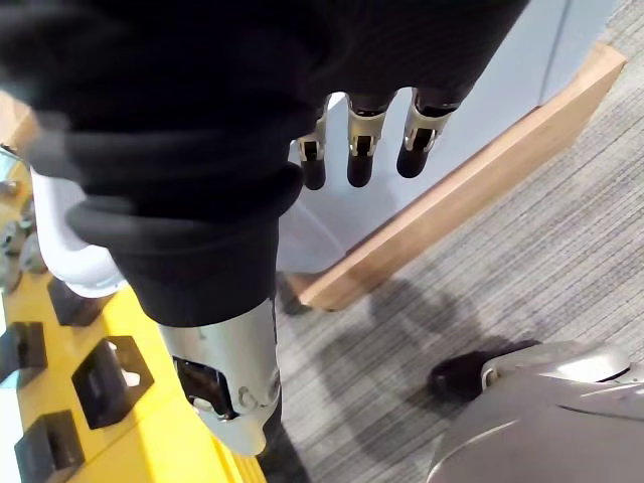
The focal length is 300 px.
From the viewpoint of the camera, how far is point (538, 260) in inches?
20.02

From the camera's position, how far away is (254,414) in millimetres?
94

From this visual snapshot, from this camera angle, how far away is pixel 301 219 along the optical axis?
26.8 cm

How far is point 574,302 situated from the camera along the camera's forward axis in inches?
18.88

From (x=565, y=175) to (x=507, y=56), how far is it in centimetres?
39.1

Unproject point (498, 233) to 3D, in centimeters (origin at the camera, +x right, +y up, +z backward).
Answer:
(32.4, 3.3, -53.8)

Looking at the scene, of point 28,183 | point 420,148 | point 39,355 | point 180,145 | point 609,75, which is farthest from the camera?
point 28,183

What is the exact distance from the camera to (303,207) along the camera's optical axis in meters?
0.252

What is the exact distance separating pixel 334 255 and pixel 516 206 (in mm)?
362

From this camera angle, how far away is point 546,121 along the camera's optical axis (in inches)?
14.98

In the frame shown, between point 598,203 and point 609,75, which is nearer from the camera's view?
point 609,75

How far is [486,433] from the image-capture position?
0.720 ft

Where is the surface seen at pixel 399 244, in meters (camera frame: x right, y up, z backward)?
(0.132, 0.014, -0.468)

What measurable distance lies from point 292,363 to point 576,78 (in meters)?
0.639

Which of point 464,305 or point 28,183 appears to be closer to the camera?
point 464,305

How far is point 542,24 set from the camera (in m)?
0.228

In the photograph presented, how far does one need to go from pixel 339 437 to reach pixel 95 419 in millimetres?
414

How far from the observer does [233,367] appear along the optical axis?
81 mm

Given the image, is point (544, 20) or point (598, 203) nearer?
point (544, 20)

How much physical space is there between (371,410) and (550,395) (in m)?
0.397

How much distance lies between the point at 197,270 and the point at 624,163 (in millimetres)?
693

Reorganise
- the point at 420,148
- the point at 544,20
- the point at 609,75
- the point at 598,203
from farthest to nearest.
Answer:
the point at 598,203 → the point at 609,75 → the point at 544,20 → the point at 420,148

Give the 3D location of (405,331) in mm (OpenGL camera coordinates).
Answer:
(169, -147, -568)
